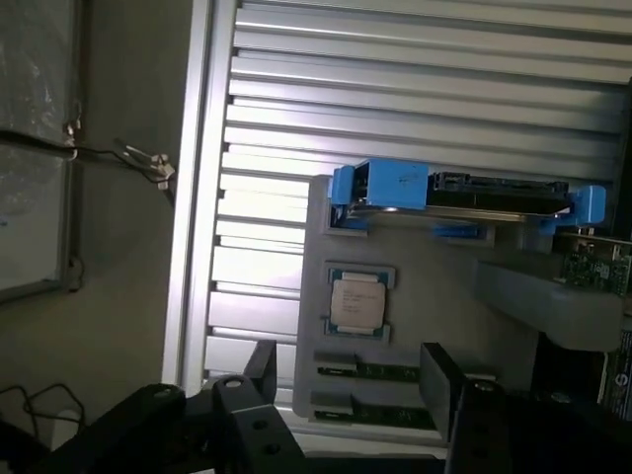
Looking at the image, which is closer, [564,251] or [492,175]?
[564,251]

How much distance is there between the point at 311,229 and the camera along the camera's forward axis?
0.32m

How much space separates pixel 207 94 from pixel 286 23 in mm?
89

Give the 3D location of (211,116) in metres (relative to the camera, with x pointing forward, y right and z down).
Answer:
(0.329, -0.088, -0.107)

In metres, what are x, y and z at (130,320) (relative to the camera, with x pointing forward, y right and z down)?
(1.170, -0.558, 0.239)

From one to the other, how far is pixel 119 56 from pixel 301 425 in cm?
118.9

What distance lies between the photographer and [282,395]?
0.34 m

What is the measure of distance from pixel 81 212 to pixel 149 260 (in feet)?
0.83

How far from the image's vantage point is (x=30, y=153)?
99.9cm

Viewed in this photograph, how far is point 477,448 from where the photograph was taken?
0.08 m

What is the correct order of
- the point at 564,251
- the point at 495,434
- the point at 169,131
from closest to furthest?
the point at 495,434
the point at 564,251
the point at 169,131

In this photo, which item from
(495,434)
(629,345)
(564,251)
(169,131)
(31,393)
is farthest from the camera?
(31,393)

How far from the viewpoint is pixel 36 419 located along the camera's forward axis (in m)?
1.21

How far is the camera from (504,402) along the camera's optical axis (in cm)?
10.1

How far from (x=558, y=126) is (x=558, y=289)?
18.8 cm

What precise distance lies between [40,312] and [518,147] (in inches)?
53.77

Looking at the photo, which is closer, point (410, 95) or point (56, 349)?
point (410, 95)

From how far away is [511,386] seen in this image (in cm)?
32.0

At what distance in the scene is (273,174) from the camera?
331 mm

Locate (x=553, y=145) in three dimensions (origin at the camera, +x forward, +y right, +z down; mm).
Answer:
(322, 199, -80)

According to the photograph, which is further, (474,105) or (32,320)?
(32,320)

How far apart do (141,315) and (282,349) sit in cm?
97.6

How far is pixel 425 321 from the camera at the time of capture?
1.061 feet
